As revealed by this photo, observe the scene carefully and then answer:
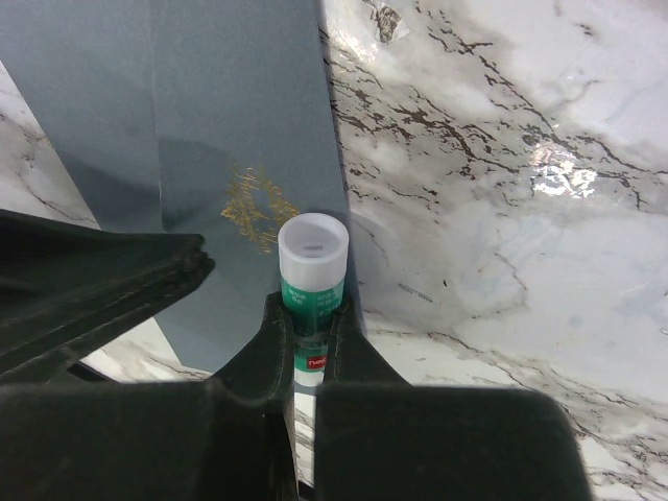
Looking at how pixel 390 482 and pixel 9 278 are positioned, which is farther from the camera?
pixel 9 278

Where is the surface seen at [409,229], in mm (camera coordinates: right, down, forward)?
(21, -7, 121)

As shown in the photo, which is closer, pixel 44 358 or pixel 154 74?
pixel 44 358

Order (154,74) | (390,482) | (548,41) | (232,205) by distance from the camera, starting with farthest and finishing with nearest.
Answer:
(232,205) > (154,74) > (548,41) > (390,482)

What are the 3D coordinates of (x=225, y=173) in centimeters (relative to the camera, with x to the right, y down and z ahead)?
(-3.5, -2.5, 12.8)

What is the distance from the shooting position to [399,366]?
0.164 metres

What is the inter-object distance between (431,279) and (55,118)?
13.6 centimetres

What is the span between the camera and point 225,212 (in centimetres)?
13.9

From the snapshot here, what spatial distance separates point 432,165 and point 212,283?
0.103 metres

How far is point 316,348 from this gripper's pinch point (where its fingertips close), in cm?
5.2

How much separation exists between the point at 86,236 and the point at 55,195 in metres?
0.071

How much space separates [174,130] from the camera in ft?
0.407

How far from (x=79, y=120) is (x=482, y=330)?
5.94 inches

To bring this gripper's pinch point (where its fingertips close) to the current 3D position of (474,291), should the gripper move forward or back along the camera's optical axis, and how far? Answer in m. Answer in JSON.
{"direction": "back", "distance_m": 0.021}

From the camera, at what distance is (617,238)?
103 mm

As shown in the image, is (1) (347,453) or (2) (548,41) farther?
(2) (548,41)

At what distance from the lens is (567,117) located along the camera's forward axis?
0.089m

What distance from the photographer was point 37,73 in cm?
12.7

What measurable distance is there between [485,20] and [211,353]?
0.596 feet

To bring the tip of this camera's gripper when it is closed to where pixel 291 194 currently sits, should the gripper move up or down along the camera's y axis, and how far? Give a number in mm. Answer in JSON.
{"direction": "up", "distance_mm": 37}

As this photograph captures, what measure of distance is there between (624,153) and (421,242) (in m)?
0.054

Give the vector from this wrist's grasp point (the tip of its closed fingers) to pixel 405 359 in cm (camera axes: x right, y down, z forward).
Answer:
(3.3, 2.2, 1.1)

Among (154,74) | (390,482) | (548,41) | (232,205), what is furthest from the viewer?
(232,205)

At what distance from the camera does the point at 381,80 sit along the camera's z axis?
0.317 feet

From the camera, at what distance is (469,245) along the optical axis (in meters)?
0.118

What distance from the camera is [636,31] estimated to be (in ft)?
0.251

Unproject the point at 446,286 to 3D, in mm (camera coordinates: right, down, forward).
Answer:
(35, 11, 130)
